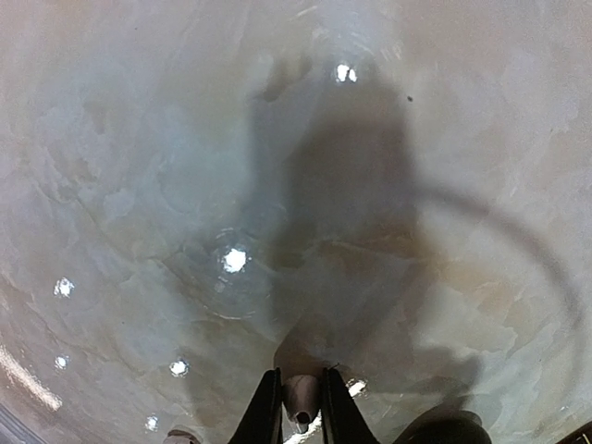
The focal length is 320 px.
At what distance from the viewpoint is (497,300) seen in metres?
0.08

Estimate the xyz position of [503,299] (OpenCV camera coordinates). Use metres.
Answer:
(0.062, 0.024, 0.079)

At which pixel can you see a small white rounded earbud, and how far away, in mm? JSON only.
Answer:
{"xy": [299, 400], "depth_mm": 88}

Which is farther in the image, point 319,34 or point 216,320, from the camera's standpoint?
point 216,320

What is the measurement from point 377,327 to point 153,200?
0.07m

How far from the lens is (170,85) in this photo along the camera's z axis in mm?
71

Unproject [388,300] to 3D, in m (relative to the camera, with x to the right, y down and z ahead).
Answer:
(0.025, 0.022, 0.083)

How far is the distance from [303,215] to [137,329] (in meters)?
0.07

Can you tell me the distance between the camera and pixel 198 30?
66mm

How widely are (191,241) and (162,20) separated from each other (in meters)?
0.06

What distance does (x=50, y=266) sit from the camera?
9.6cm

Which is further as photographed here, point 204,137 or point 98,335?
point 98,335

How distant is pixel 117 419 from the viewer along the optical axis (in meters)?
0.13

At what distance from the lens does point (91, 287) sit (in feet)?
0.31

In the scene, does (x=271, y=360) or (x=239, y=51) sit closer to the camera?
(x=239, y=51)

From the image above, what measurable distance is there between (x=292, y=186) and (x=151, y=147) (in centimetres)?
4.0

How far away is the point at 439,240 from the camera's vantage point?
2.98 inches

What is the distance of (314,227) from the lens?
7.8 centimetres
